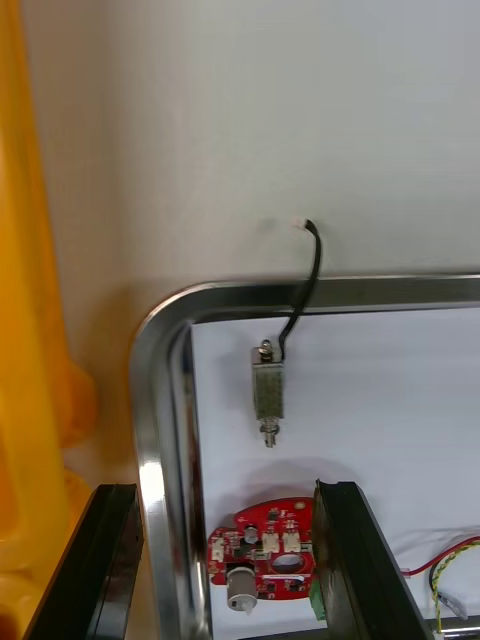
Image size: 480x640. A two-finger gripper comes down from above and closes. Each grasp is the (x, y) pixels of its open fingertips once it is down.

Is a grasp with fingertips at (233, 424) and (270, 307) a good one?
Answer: No

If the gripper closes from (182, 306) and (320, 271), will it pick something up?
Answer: No

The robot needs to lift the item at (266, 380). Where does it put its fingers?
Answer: [[227, 392], [300, 389]]

